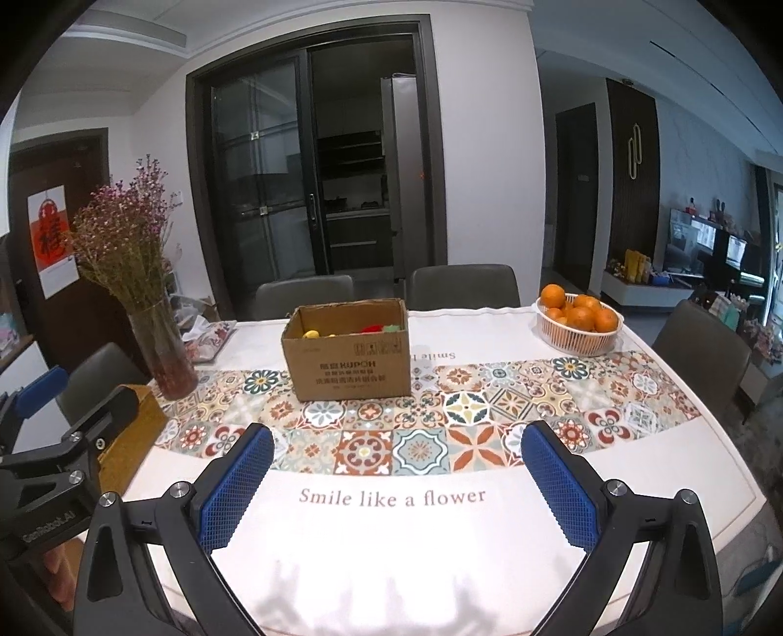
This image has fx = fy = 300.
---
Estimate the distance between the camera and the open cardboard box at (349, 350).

53.4 centimetres

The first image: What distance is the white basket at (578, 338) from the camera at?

63.7 centimetres

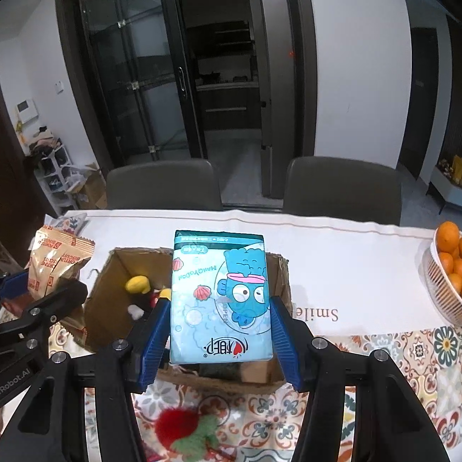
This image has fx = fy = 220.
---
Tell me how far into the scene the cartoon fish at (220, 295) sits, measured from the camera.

10.5 centimetres

